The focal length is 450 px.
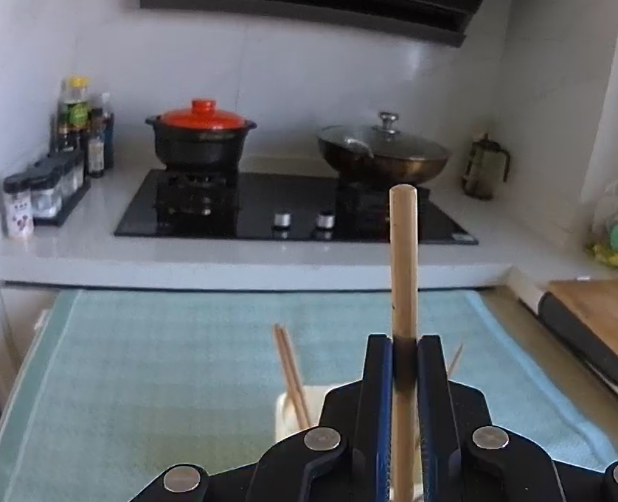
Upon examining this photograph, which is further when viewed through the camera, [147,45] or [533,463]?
[147,45]

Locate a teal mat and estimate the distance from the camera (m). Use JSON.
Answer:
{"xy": [167, 378], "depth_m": 0.574}

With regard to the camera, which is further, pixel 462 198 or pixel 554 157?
pixel 462 198

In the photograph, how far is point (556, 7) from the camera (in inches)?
37.80

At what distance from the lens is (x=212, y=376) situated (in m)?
0.59

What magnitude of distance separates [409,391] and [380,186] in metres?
0.89

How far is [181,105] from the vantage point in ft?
3.86

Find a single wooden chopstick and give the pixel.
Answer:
[402, 304]

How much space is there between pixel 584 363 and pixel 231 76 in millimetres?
1082

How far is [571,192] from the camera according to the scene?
95.6cm

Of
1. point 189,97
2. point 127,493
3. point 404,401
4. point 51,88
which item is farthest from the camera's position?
point 189,97

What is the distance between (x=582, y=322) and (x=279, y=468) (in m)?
0.73

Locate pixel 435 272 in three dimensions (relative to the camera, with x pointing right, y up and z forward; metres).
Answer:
(0.237, -0.041, 0.834)

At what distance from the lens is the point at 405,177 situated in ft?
3.14

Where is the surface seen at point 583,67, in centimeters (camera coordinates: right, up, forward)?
(64.7, 44.9, 88.9)

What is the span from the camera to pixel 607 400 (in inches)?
22.22

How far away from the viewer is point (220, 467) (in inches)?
17.84

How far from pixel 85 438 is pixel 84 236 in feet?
1.43

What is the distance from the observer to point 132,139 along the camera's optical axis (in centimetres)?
118.3
